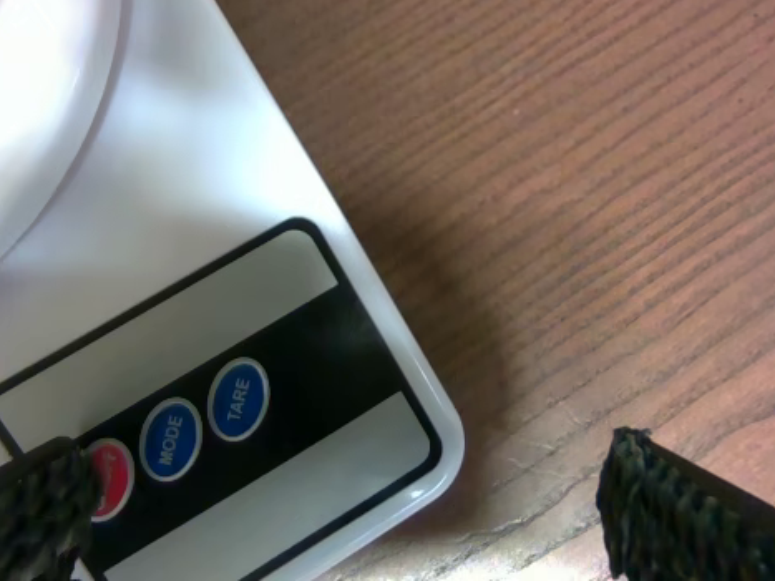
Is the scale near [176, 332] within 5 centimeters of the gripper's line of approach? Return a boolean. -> true
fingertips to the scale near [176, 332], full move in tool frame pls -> left: 3.1 centimeters, up: 2.1 centimeters and forward: 1.3 centimeters
